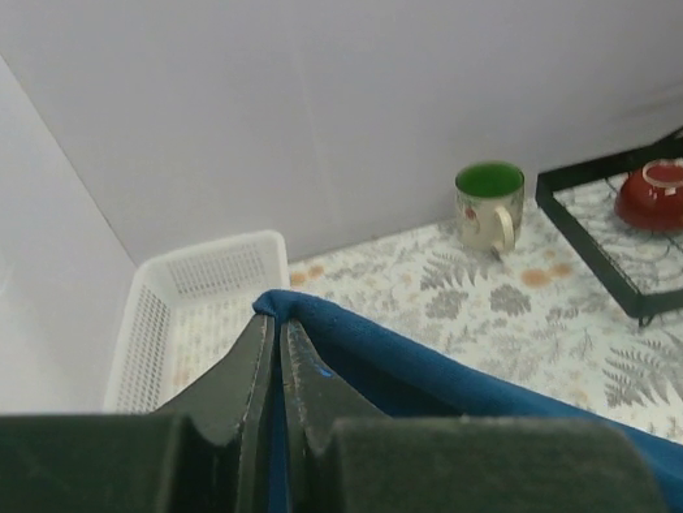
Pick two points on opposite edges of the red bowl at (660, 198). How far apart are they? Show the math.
Real size ≈ 10.6 cm
Opposite edges: (659, 160), (659, 231)
Size in pixels = 231 − 160 = 71 px
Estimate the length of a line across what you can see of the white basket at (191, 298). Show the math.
Real size ≈ 34.2 cm
Opposite edges: (106, 392), (253, 233)
Size in pixels = √((253 − 106)² + (392 − 233)²) = 217 px
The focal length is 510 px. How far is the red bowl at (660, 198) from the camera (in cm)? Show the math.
Distance from the camera = focal length × real size ÷ size in pixels = 510 × 10.6 ÷ 71 = 76.1 cm
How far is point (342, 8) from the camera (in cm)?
70.1
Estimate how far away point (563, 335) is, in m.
0.695
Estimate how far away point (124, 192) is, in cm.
84.7
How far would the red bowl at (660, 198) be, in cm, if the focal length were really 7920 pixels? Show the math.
Distance from the camera = focal length × real size ÷ size in pixels = 7920 × 10.6 ÷ 71 = 1182.4 cm
